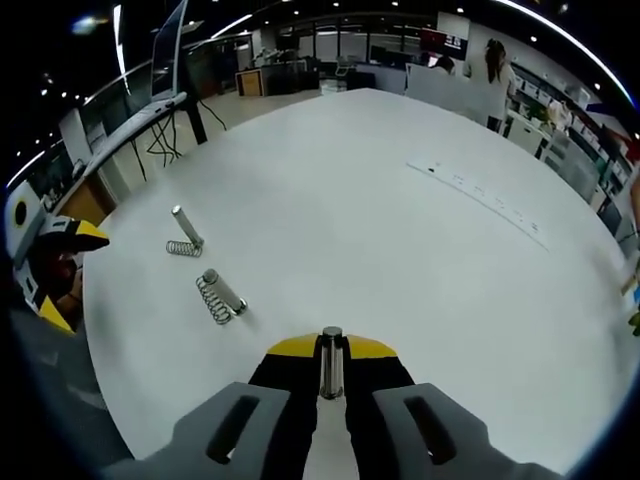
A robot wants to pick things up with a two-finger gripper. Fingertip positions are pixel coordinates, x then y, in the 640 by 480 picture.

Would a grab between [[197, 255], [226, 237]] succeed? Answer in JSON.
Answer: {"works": false, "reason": "misses"}

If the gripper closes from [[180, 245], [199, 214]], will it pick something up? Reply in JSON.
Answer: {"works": true}

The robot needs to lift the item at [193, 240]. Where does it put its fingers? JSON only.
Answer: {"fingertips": [[171, 246], [204, 212]]}

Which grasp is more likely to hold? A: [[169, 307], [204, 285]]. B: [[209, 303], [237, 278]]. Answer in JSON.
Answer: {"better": "B", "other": "misses"}

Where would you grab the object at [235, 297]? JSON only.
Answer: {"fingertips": [[204, 293], [248, 294]]}

